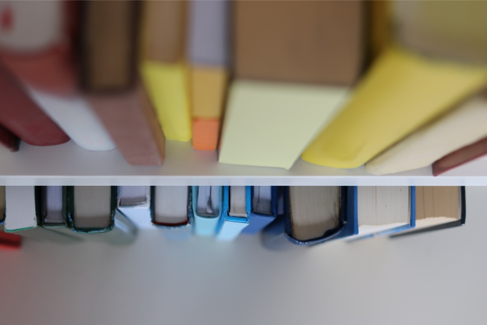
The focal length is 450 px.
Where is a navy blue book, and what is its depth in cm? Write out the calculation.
Position in the image: (317, 222)
Opposite edges: (262, 236), (356, 200)
Size in the image = sqrt((356 - 262)**2 + (236 - 200)**2) = 101 px
Real size ~ 8.9 cm
Distance from the camera = focal length * real size / size in the image = 450 * 8.9 / 101 = 39.7 cm
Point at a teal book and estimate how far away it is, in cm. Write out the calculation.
Position in the image: (98, 214)
Opposite edges: (66, 192), (133, 240)
Size in the image = sqrt((133 - 66)**2 + (240 - 192)**2) = 82 px
Real size ~ 7.0 cm
Distance from the camera = focal length * real size / size in the image = 450 * 7.0 / 82 = 38.4 cm
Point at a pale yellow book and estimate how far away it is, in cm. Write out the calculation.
Position in the image: (275, 121)
Opposite edges: (221, 142), (347, 92)
Size in the image = sqrt((347 - 221)**2 + (142 - 92)**2) = 136 px
Real size ~ 6.7 cm
Distance from the camera = focal length * real size / size in the image = 450 * 6.7 / 136 = 22.2 cm
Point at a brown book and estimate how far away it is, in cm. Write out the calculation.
Position in the image: (132, 124)
Opposite edges: (112, 95), (158, 164)
Size in the image = sqrt((158 - 112)**2 + (164 - 95)**2) = 83 px
Real size ~ 4.2 cm
Distance from the camera = focal length * real size / size in the image = 450 * 4.2 / 83 = 22.8 cm
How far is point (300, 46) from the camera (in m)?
0.196
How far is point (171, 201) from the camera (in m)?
0.387
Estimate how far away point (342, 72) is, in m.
0.195
